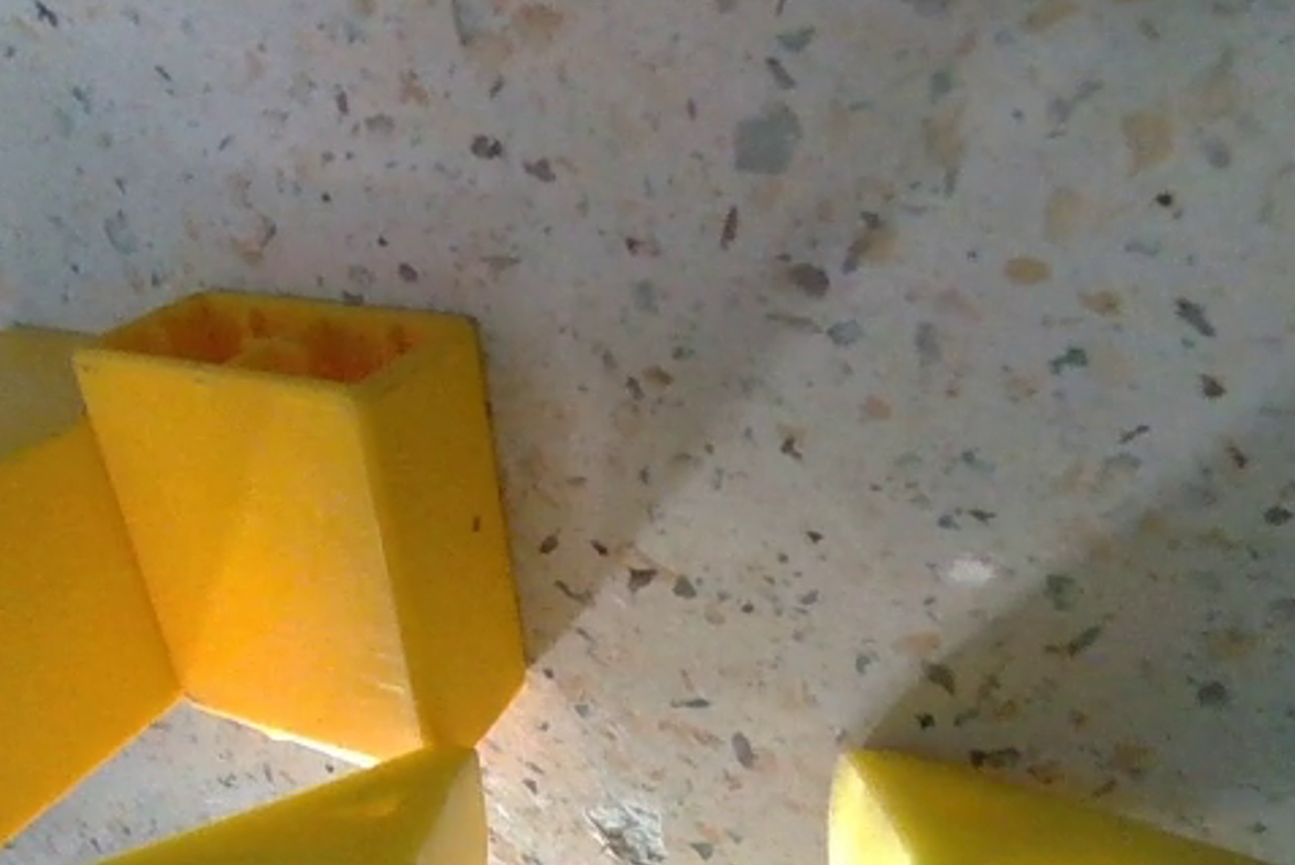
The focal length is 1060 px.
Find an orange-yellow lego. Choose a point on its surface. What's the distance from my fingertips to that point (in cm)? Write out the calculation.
Where the fingertips would meet: at (659, 798), depth: about 9.3 cm
Orange-yellow lego: at (299, 448), depth: about 8.2 cm
Ahead = object depth - fingertip depth = 8.2 - 9.3 = -1.1 cm
Right of the fingertips: about -2.8 cm
Down from the fingertips: about -3.1 cm
Distance = sqrt(ahead^2 + right^2 + down^2) = sqrt((-1.1)^2 + (-2.8)^2 + (-3.1)^2) = 4.3 cm
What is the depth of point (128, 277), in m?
0.105
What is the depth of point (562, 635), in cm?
9.9
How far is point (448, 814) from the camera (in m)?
0.079
